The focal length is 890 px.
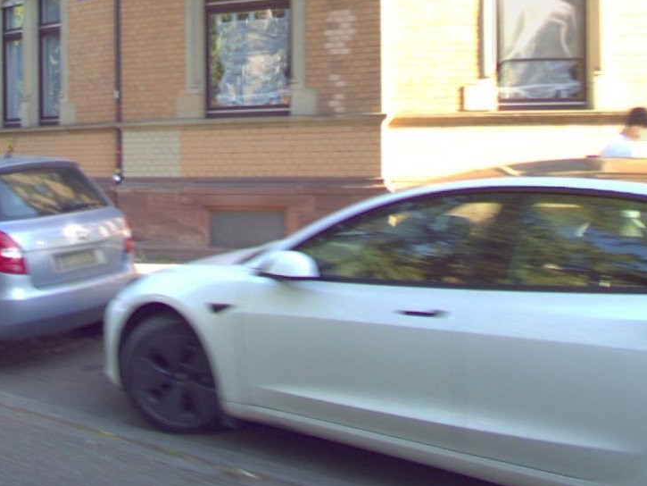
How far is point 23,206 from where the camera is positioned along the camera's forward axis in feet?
19.6

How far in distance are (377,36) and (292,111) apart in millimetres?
1383

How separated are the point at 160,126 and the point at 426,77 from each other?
337cm

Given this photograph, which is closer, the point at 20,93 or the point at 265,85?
the point at 265,85

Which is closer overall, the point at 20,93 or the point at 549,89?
the point at 549,89

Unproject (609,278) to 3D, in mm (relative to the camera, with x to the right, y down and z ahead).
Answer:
(1076, 118, 3833)

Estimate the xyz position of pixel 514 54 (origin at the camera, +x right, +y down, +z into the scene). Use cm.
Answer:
(224, -223, 1132)

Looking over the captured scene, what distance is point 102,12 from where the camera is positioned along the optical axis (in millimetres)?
11829

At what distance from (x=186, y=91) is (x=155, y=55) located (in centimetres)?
66

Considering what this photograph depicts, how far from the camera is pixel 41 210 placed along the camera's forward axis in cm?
607

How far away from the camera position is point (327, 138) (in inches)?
433

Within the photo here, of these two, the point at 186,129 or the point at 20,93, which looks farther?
the point at 20,93

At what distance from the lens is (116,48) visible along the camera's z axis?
37.9 ft

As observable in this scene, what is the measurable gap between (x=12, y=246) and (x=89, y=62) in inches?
268

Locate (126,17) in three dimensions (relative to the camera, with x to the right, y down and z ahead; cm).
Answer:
(-260, -293, 1150)

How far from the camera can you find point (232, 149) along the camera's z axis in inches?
445

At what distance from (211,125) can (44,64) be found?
3.36 meters

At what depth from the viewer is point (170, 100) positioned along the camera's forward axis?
11434 millimetres

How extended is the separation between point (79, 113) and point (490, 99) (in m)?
5.44

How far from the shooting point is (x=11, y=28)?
43.8ft

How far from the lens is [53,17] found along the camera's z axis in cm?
1280
